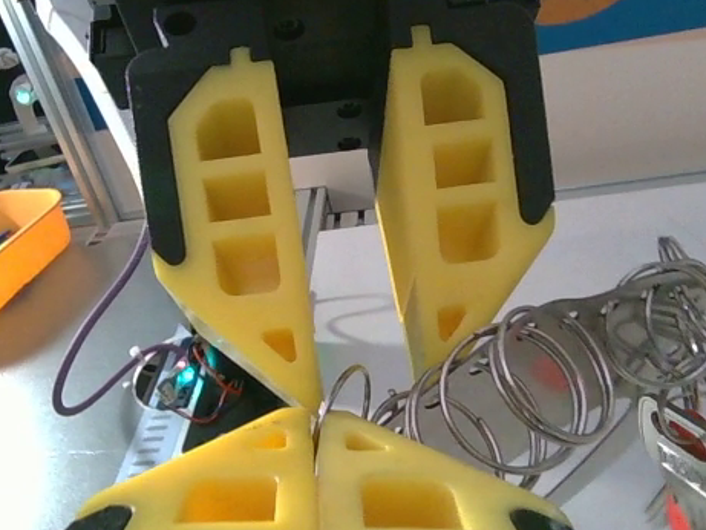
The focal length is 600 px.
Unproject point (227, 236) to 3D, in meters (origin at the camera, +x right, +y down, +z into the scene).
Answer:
(-0.022, -0.005, 0.102)

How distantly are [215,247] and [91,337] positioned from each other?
1.810 feet

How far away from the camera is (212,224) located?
0.103m

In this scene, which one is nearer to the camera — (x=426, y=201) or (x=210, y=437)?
(x=426, y=201)

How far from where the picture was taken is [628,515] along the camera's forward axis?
0.370 m

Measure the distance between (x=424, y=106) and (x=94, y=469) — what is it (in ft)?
1.453

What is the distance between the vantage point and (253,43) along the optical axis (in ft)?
0.356

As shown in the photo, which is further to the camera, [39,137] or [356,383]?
[39,137]

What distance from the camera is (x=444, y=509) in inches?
2.88

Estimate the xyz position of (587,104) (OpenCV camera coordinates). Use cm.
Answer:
(27.0, -18.6, 70.2)

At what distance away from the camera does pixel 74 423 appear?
50.0 centimetres

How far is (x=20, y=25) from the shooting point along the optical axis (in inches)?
24.68

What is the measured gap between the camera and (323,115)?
0.494 ft

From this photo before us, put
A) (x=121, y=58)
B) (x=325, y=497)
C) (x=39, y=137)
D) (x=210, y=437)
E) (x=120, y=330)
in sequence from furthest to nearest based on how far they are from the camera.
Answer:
(x=39, y=137), (x=120, y=330), (x=210, y=437), (x=121, y=58), (x=325, y=497)

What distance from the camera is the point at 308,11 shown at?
12.2 centimetres

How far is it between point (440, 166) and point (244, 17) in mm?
47

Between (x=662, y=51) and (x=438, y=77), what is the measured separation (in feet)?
2.201
